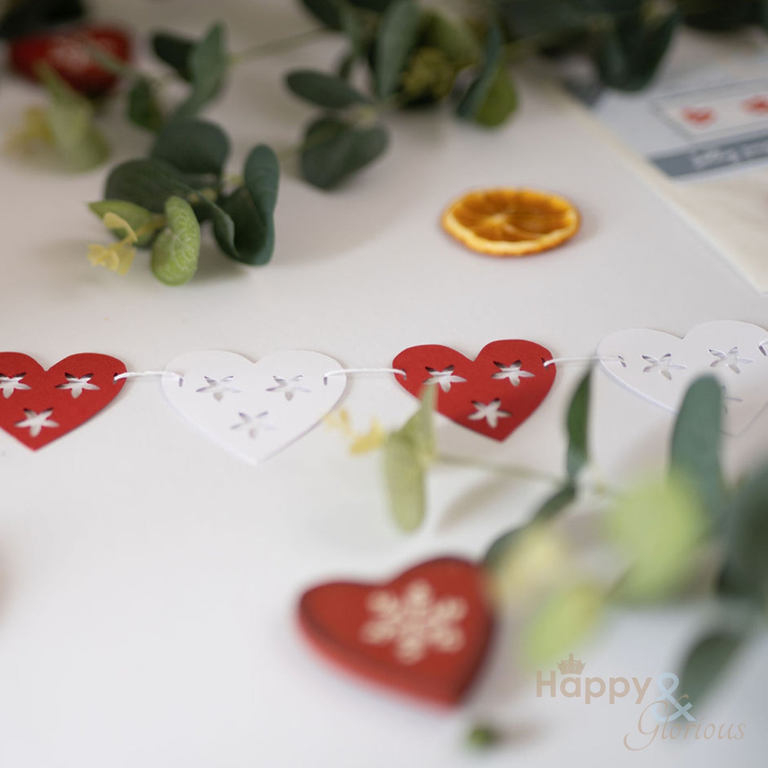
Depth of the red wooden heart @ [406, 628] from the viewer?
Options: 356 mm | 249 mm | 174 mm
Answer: 356 mm
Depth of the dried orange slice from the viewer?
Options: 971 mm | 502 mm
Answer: 502 mm
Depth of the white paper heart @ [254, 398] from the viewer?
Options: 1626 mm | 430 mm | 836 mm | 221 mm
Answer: 430 mm
